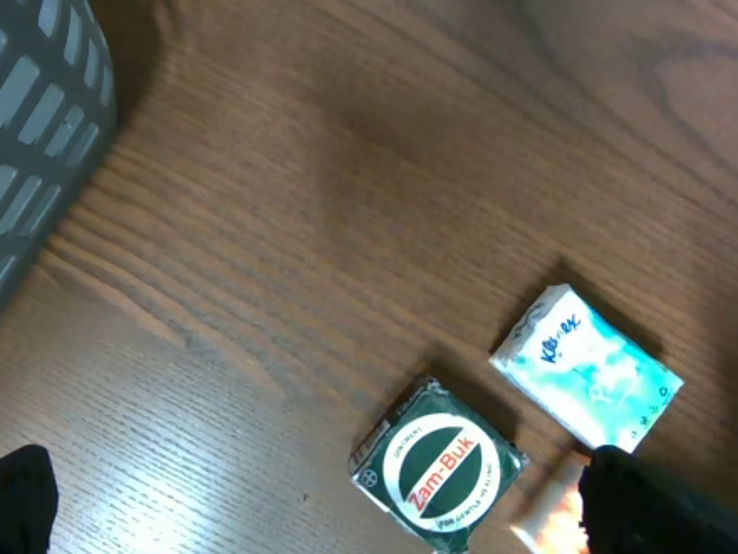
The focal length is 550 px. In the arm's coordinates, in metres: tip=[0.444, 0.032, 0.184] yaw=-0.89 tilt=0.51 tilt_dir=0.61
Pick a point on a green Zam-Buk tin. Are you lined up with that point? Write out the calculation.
Green Zam-Buk tin: pixel (435, 467)
Going straight down, the gripper lands at: (296, 369)
Error right in the image ≈ 0.067 m
Error up in the image ≈ -0.044 m
Image right, in the arm's axes = (cos(yaw), sin(yaw)) = (cos(-0.89), sin(-0.89)) = (0.629, -0.777)
Image up, in the arm's axes = (-sin(yaw), cos(yaw)) = (0.777, 0.629)
Move = error right · image right + error up · image up = 0.067 · (0.629, -0.777) + (-0.044) · (0.777, 0.629) = (0.008, -0.080) m
Target = tip + move = (0.444, 0.032) + (0.008, -0.080) = (0.452, -0.048) m
Distance to move = √(0.008² + (-0.080)²) = 0.080 m
Lined up (within 0.02 m)? 0.080 ≥ 0.02, so no
